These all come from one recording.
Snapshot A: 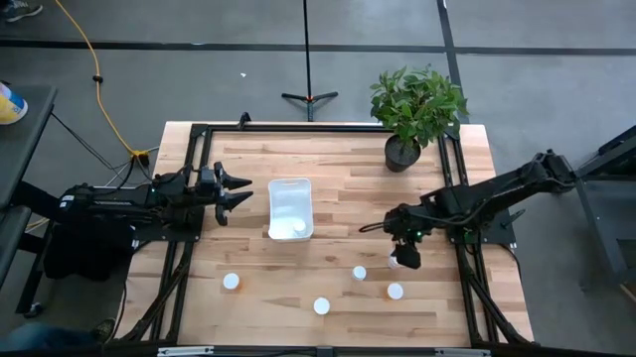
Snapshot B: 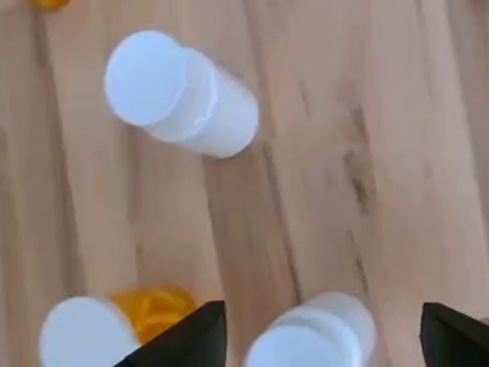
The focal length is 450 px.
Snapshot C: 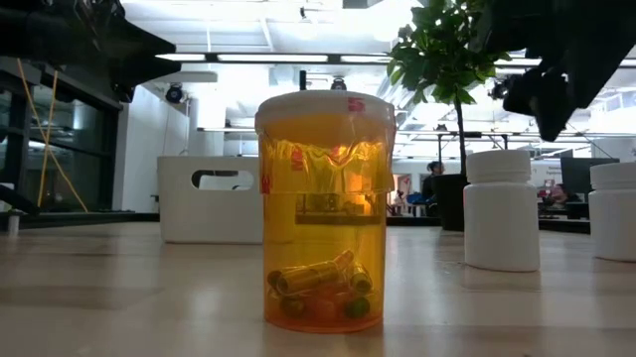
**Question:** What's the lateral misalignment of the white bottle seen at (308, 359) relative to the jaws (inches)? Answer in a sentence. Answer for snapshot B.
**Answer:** The side offset from the fingertips to the white bottle seen at (308, 359) works out to 0.1 inches left.

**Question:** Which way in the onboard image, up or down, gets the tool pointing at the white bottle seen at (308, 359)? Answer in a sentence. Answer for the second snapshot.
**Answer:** Seen from the hand camera, aiming at the white bottle seen at (308, 359) calls for a shift down.

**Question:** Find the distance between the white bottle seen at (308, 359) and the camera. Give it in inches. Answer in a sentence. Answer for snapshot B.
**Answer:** The distance between the lens and the white bottle seen at (308, 359) is 6.1 inches.

